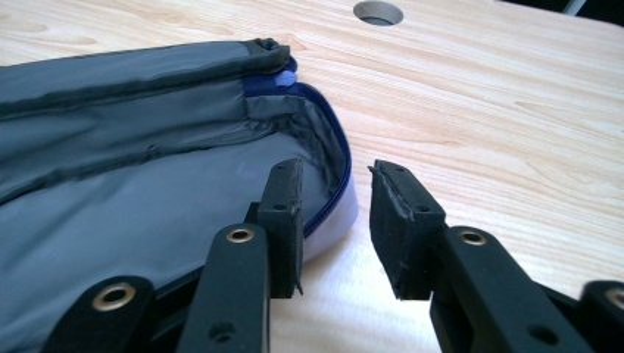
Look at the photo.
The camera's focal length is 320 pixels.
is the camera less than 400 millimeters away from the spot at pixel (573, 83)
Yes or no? yes
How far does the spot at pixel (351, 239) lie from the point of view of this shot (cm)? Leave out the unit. 17.1
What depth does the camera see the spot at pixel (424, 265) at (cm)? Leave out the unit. 7.7
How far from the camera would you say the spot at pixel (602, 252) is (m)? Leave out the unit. 0.175
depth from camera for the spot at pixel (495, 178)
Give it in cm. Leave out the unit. 20.1
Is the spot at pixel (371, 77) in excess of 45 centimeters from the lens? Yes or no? no
